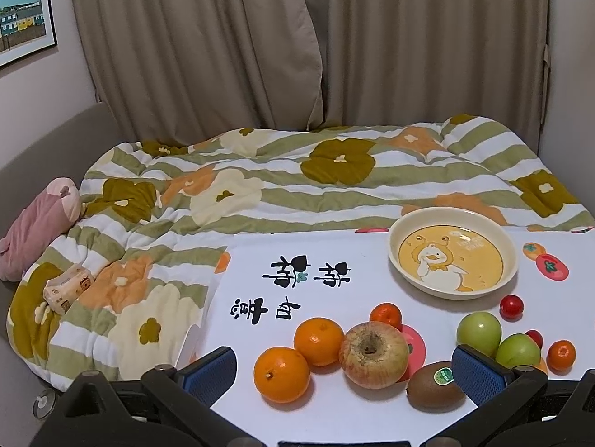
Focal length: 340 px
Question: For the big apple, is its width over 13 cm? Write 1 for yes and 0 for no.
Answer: 0

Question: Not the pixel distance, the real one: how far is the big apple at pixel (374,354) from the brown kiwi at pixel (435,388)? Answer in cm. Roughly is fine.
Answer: 7 cm

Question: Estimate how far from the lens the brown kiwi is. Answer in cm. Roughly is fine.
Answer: 31 cm

